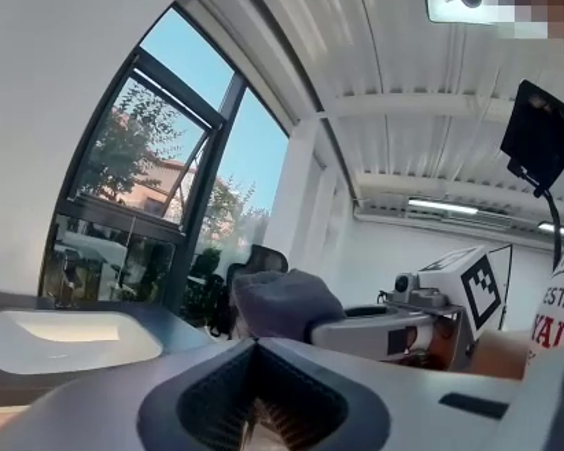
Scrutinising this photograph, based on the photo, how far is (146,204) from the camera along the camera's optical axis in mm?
1079

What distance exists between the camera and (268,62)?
59.66 inches

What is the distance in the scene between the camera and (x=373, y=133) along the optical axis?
260.6 centimetres

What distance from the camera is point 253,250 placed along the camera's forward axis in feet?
4.174

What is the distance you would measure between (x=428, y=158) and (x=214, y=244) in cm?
312.9

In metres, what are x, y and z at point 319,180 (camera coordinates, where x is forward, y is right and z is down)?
(3.064, 0.552, -0.671)

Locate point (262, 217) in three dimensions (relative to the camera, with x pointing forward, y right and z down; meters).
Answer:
(2.184, -0.201, -0.088)

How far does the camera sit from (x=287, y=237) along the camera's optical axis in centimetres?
203.2

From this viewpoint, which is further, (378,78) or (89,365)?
(378,78)

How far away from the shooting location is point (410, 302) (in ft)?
0.574

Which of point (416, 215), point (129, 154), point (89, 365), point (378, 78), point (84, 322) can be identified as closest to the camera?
point (89, 365)

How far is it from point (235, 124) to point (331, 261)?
274.8 centimetres

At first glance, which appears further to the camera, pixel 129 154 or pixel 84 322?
pixel 129 154

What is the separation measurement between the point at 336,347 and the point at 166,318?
789 millimetres

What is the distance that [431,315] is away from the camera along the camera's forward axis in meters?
0.149

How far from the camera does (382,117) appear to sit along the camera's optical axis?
2279 millimetres

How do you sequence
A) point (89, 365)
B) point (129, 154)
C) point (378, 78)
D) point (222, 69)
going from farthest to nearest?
point (378, 78) → point (222, 69) → point (129, 154) → point (89, 365)

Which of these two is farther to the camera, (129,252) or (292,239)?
(292,239)

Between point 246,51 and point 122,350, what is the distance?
2020mm

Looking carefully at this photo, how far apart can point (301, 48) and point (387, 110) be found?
1084 millimetres

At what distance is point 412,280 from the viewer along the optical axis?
19.4 centimetres

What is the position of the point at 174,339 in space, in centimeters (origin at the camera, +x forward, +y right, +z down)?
(57.0, -34.7, 37.7)

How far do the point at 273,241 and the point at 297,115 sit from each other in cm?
139.1
